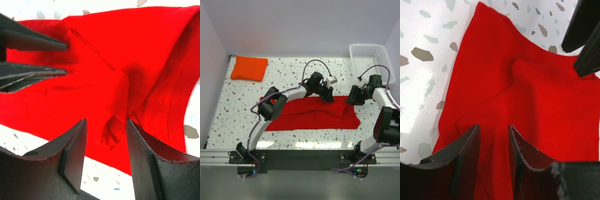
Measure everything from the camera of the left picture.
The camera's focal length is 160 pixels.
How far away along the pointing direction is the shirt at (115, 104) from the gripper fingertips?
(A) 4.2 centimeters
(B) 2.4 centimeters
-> B
